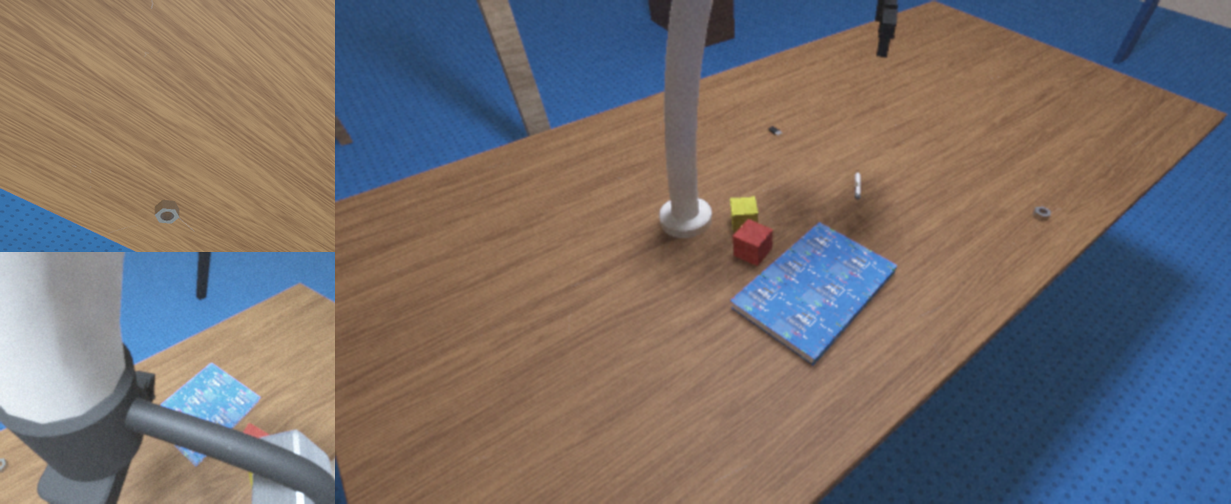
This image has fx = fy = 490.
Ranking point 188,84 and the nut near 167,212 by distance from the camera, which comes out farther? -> the nut near 167,212
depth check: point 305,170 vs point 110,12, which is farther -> point 305,170
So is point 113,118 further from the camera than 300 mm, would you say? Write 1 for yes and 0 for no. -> 1
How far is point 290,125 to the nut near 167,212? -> 187 mm
